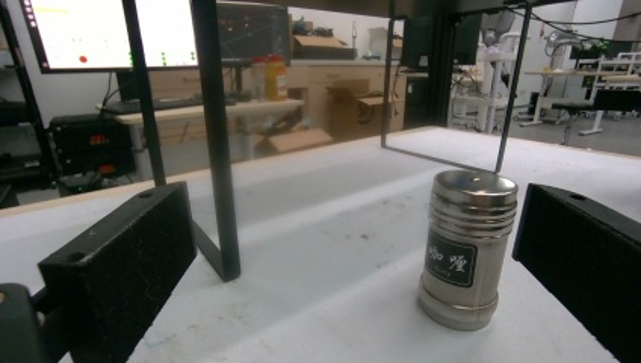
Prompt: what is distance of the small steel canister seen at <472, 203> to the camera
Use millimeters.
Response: About 154mm.

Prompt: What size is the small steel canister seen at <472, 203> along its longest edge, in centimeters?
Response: About 8.6cm.

